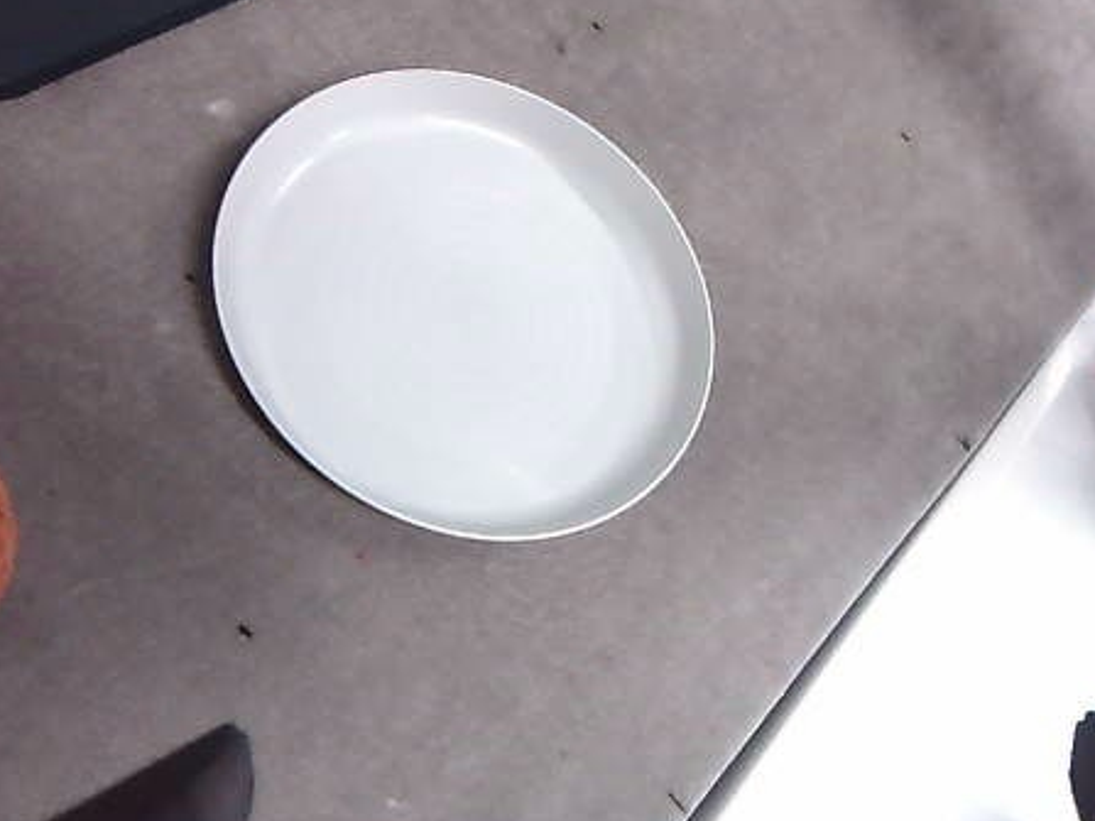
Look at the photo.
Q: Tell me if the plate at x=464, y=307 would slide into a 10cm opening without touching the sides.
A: no
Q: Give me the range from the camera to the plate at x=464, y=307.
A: 41.9cm
